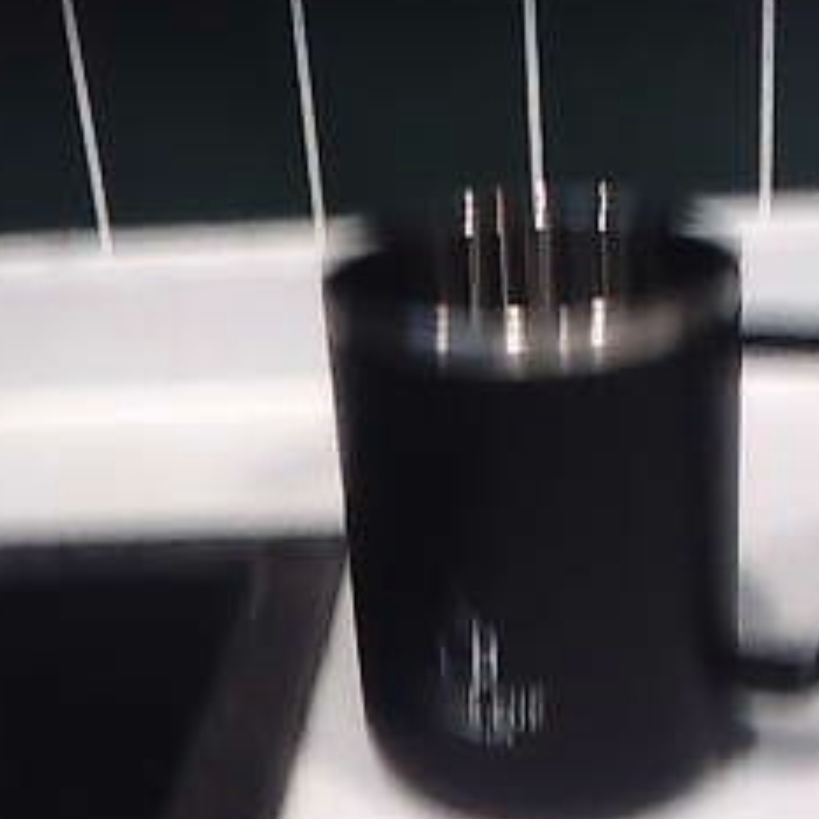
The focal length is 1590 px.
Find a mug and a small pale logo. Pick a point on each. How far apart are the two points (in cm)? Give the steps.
Mug: pixel (540, 355), depth ≈ 28.9 cm
Small pale logo: pixel (491, 708), depth ≈ 32.1 cm
Offset in the image plane ≈ 6.9 cm
Depth offset = 32.1 - 28.9 = 3.2 cm
Total distance = √(offset in the image plane² + depth offset²) = √(6.9² + 3.2²) = 7.6 cm
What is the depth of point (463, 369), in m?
0.293
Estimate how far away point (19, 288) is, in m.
0.566
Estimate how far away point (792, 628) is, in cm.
40.1
